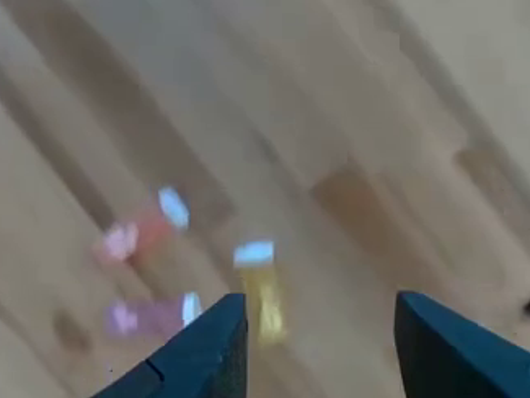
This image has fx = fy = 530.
<question>Would the yellow bottle located at (261, 296) remain out ahead of the end effector after it moves 10 cm forward?</question>
<answer>yes</answer>
<question>Gripper needs to go left or right to reach the yellow bottle located at (261, 296)?</question>
<answer>left</answer>
